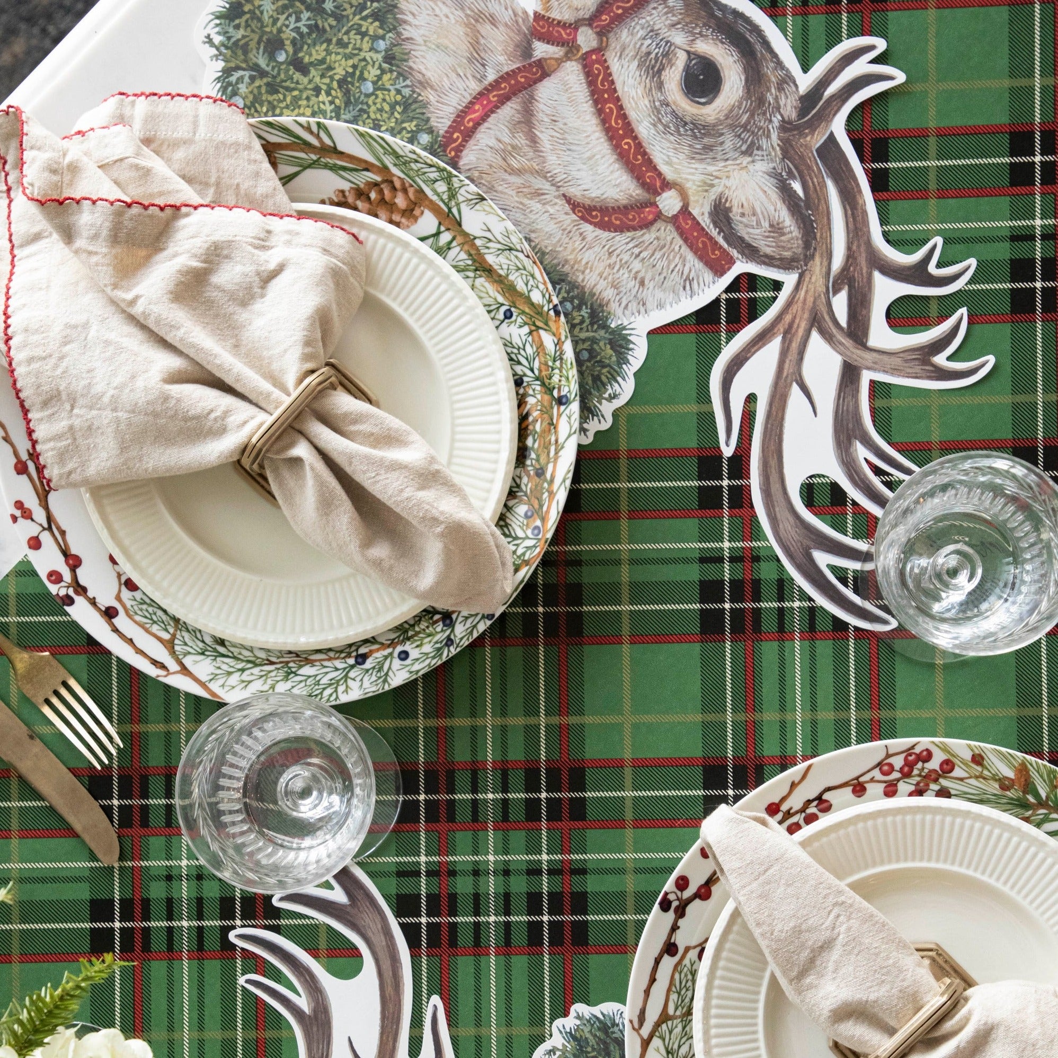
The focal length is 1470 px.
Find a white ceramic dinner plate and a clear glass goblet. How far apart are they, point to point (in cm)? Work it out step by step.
White ceramic dinner plate: pixel (256, 541), depth ≈ 69.7 cm
Clear glass goblet: pixel (284, 791), depth ≈ 70.9 cm
Difference in the image plane ≈ 12.1 cm
Depth difference = 70.9 − 69.7 = 1.2 cm
Straight-line distance = √(difference in the image plane² + depth difference²) = √(12.1² + 1.2²) = 12.2 cm
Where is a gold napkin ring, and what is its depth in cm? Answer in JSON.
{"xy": [290, 415], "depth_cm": 63.6}
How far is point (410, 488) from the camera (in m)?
0.64
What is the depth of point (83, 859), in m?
0.72
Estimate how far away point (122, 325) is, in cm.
64.5
